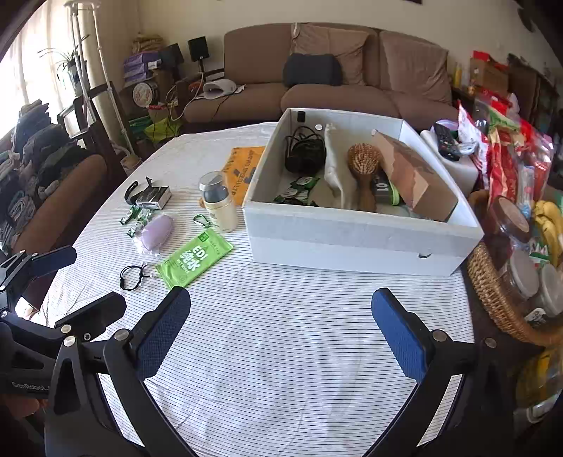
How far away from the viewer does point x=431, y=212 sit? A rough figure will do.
Roughly 27 cm
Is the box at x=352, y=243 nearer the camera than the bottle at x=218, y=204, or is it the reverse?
The box
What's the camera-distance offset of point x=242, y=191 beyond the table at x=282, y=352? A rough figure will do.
Roughly 19 cm
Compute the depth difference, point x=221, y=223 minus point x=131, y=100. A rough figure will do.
Roughly -103 cm
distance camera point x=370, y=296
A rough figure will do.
Roughly 27 cm
